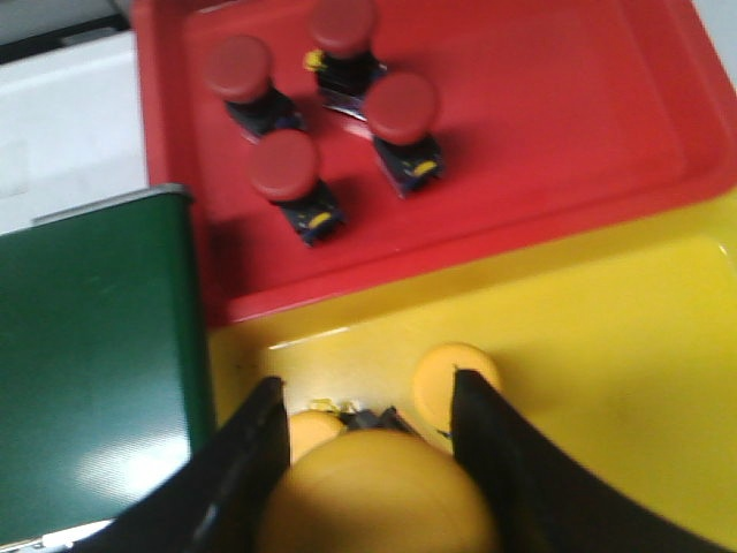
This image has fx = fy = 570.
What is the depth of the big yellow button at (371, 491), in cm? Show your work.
Real span ≈ 3.1 cm
Endpoints: (274, 491), (478, 491)
Span in the image = 478 - 274 = 204 px
Distance = focal length * real span / span in the image = 570 * 3.1 / 204 = 8.7 cm
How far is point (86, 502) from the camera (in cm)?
25.6
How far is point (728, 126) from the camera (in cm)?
30.3
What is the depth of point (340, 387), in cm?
32.0
